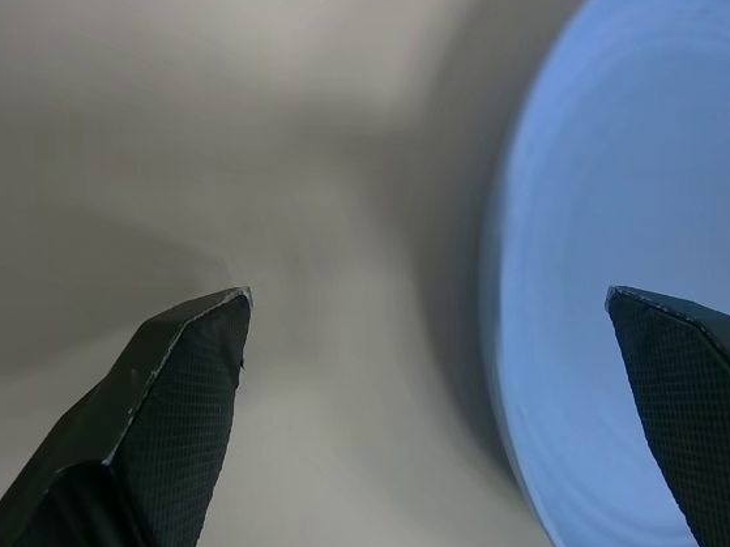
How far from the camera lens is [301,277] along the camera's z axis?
112mm

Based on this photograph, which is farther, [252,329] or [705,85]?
[705,85]

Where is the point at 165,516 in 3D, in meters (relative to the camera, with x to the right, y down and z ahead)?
(-0.026, 0.031, 0.068)

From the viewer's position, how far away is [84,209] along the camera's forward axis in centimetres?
9.7

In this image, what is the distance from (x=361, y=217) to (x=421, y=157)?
0.021 meters

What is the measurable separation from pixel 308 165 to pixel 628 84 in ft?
0.314

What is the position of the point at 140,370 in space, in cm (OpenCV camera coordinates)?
(-2.9, 1.3, 6.8)

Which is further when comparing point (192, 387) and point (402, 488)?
point (402, 488)

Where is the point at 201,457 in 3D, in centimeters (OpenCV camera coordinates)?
(-2.5, 2.8, 7.9)

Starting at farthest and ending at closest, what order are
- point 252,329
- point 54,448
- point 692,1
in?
1. point 692,1
2. point 252,329
3. point 54,448

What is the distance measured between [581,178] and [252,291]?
0.293 feet

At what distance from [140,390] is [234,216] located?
50mm

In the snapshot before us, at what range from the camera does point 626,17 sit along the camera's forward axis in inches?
5.35

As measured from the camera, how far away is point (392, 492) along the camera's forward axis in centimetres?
12.2

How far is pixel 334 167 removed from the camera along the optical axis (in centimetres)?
11.5

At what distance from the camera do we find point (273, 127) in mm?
109

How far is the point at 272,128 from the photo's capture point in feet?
0.358

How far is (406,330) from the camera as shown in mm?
122

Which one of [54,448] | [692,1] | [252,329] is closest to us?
[54,448]

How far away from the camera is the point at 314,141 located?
0.370ft

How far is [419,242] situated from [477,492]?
0.215 ft

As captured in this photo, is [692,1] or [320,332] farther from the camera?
[692,1]
